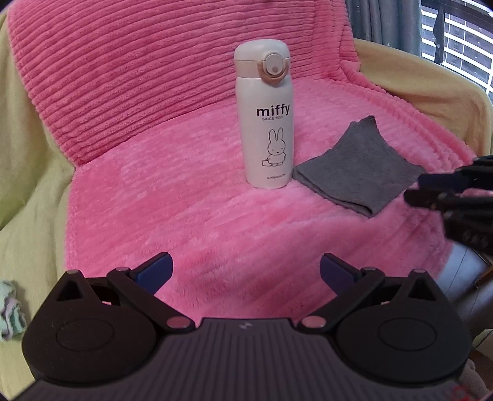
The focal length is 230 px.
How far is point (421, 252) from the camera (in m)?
0.217
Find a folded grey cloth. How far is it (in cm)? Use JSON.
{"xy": [357, 170], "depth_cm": 31.0}
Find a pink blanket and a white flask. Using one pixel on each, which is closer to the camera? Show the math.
Pink blanket: pixel (191, 216), depth ~ 29.3 cm
White flask: pixel (266, 123), depth ~ 24.9 cm
Depths: 24.9 < 29.3
Answer: white flask
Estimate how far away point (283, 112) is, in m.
0.245
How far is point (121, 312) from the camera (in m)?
0.060
